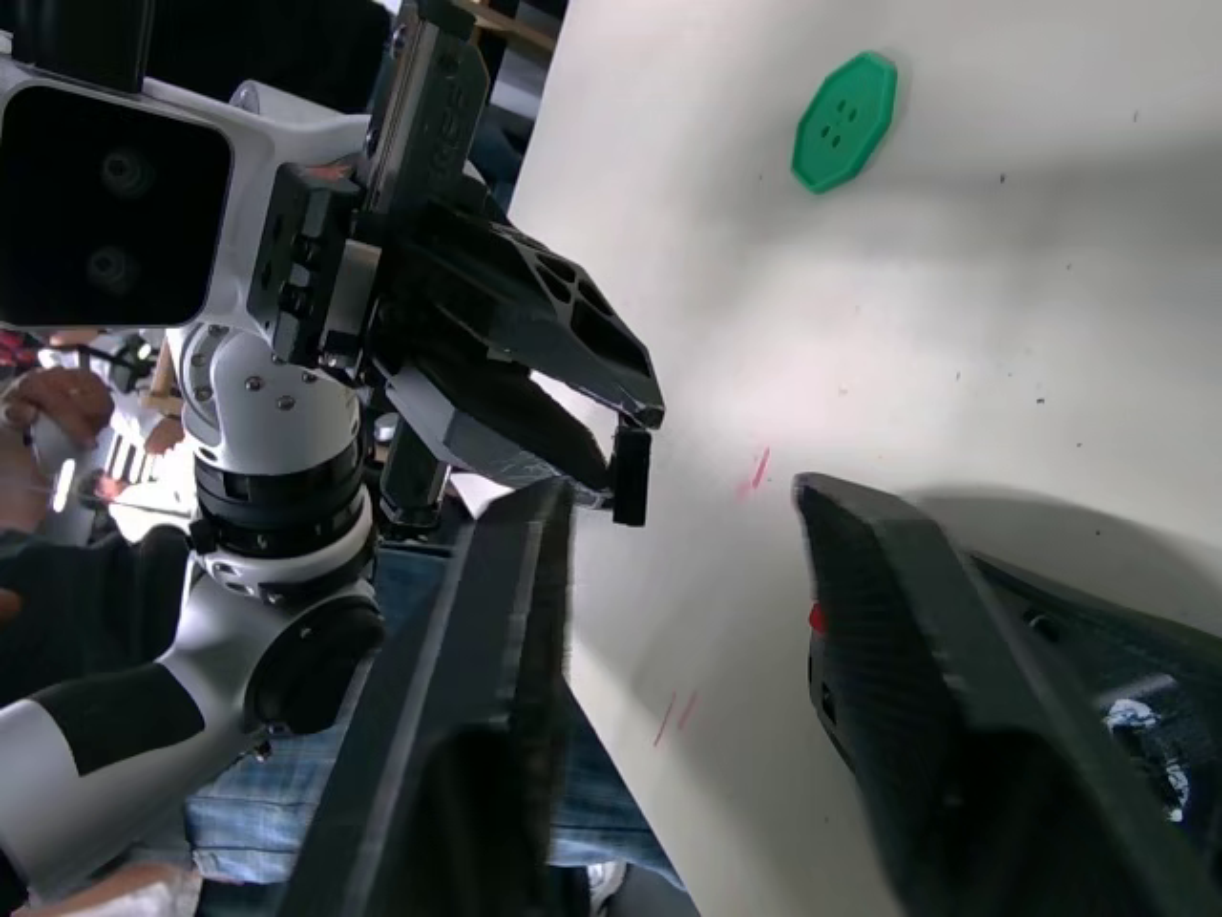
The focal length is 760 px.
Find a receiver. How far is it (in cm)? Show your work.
Pixel: (631, 480)
Edge pixels: (625, 524), (632, 428)
Size in pixels = sqrt((632 - 625)^2 + (524 - 428)^2) = 96 px
True size: about 1.4 cm
Depth = focal length * true size / size in pixels = 760 * 1.4 / 96 = 11.1 cm
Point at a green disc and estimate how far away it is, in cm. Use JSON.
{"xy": [841, 119], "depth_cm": 24.8}
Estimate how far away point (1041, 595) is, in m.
0.138
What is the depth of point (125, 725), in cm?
27.3
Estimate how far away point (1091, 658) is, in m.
0.127
